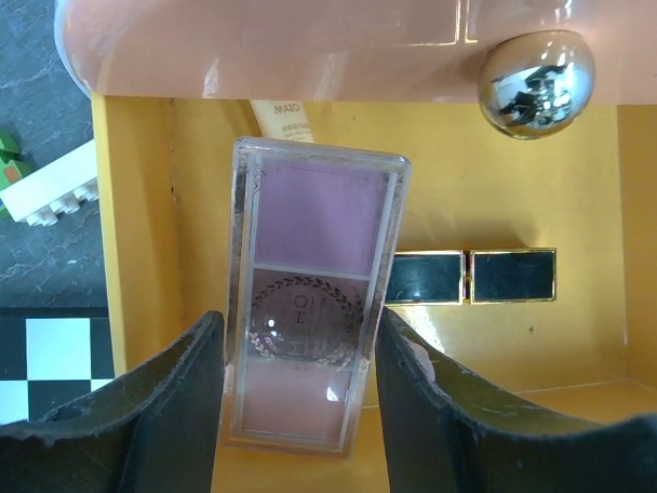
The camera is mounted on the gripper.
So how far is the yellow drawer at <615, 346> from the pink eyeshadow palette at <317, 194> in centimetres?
18.0 centimetres

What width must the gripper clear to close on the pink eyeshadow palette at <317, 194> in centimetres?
4.4 centimetres

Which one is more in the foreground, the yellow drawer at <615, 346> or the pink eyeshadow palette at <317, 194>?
The pink eyeshadow palette

